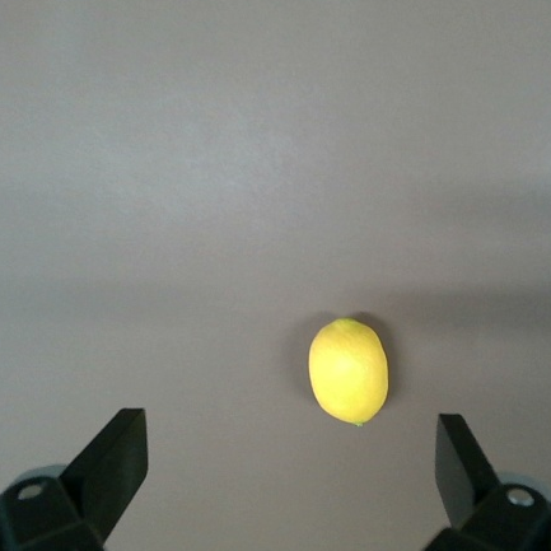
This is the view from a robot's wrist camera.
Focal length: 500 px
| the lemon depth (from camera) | 37.3 centimeters |
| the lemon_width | 6.4 centimeters |
